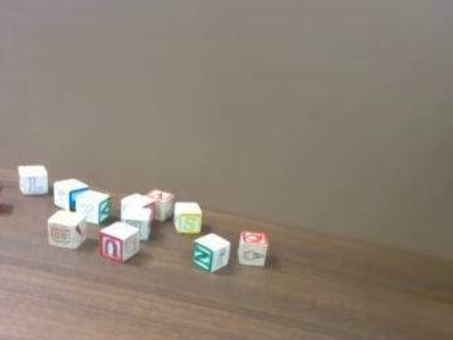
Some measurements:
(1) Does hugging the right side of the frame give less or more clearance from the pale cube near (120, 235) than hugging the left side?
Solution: more
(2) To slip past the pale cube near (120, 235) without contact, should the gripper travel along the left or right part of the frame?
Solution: right
